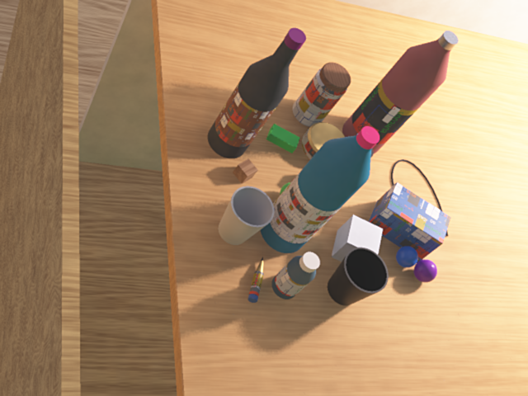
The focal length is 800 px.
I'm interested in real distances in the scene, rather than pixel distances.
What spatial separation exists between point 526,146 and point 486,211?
0.253 meters

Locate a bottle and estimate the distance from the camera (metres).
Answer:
(295,275), 1.283 metres

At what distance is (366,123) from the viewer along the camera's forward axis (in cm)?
152.2

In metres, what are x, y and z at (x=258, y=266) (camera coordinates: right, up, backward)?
(-0.009, -0.116, -1.340)

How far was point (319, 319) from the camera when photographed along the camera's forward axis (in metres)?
1.351

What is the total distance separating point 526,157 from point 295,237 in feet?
2.337

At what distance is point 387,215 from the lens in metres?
1.452

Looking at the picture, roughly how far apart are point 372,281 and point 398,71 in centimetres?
37.7

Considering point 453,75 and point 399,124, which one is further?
point 453,75

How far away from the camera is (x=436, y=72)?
4.569ft

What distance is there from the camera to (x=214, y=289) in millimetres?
1298

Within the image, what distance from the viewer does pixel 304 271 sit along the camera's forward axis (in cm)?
127.7

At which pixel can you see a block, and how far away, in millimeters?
(283, 138), 1492 millimeters

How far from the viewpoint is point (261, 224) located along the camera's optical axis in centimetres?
128.8

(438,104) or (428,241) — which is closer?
(428,241)

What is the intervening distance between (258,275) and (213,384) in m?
0.202

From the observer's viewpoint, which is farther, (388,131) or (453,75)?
(453,75)

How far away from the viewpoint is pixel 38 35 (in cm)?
134.1

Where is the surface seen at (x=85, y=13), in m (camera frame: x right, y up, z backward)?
(-0.561, 0.579, -2.509)
